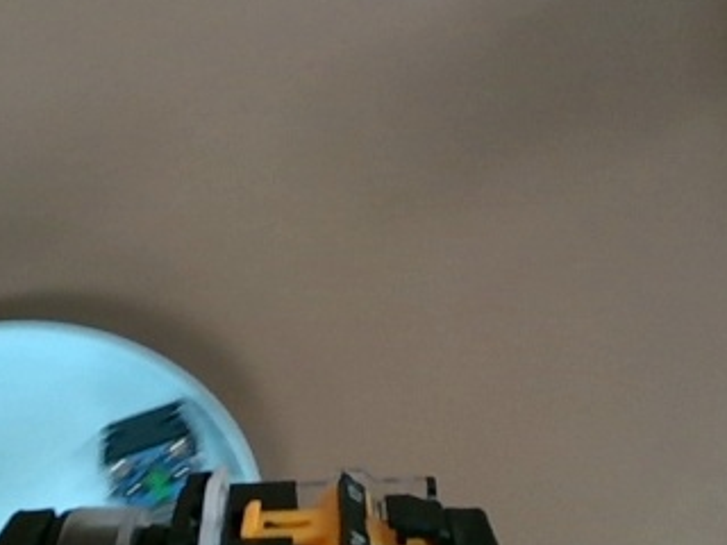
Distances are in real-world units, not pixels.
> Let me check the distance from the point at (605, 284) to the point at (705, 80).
9.3 cm
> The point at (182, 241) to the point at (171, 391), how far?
6.0 cm
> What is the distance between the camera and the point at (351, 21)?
31.6 cm
